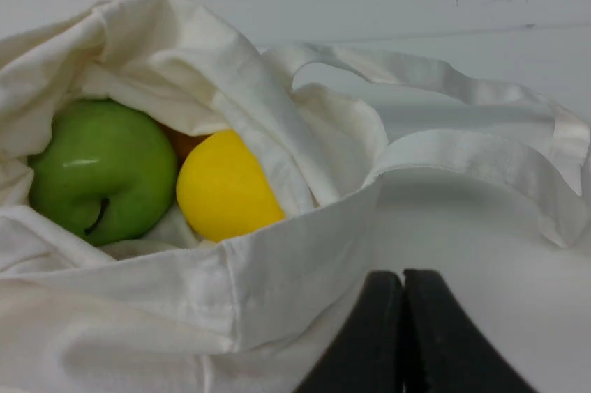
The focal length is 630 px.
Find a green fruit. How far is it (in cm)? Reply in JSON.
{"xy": [102, 171], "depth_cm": 31.8}
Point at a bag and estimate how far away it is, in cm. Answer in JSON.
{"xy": [153, 303], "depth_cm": 24.9}
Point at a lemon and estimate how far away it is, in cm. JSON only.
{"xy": [225, 187], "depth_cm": 32.3}
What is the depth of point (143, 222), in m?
0.343
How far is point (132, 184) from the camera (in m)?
0.329
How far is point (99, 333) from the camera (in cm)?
24.8
